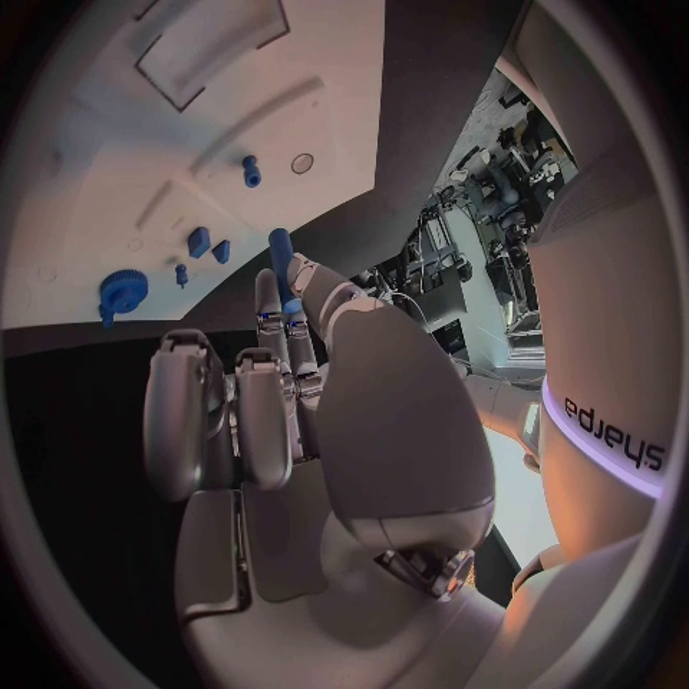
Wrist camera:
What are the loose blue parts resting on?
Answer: A white surface
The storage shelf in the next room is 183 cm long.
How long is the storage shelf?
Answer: The storage shelf is 183 cm long.
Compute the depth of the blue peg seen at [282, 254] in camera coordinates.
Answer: 13.3 cm.
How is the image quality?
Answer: The view is a round fisheye image with dark edges and a slightly soft, dim look.
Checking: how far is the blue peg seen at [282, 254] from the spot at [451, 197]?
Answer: 300.3 cm.
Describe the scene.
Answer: A grey robotic hand reaches toward a white surface with several small blue parts on it, pinching a blue cylindrical piece between its fingers. A robot body with a glowing purple band and lettering is on the right. Behind it is a cluttered area with dark equipment.
